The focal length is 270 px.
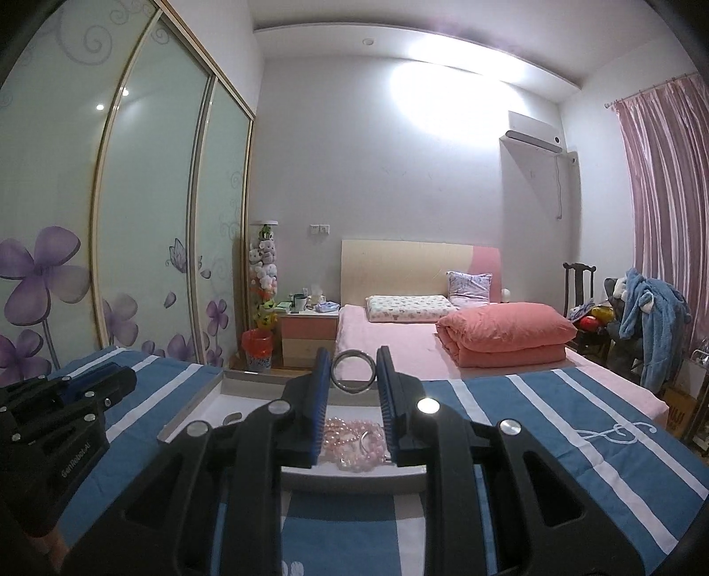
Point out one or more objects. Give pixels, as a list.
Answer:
- plain silver metal ring [353,371]

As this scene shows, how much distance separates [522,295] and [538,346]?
156.5cm

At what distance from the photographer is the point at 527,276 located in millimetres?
2413

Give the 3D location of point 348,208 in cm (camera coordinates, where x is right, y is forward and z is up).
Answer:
(-4.8, 233.6, 71.5)

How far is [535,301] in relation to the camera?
244.1cm

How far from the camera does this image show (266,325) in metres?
2.213

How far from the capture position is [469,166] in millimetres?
2278

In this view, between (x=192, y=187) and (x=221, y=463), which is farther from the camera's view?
(x=192, y=187)

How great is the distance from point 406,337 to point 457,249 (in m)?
1.123

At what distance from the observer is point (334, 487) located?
21.8 centimetres

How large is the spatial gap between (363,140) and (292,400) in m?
2.581

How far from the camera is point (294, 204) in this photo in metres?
2.323

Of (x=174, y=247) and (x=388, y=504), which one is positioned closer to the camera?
(x=388, y=504)

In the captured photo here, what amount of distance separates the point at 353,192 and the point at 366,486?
7.705 feet

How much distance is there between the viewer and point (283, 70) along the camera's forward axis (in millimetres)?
2115

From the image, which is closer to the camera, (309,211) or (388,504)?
(388,504)

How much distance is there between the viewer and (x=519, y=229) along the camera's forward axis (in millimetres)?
2359

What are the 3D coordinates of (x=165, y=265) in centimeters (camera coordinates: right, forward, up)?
(-104.3, 125.2, 13.3)
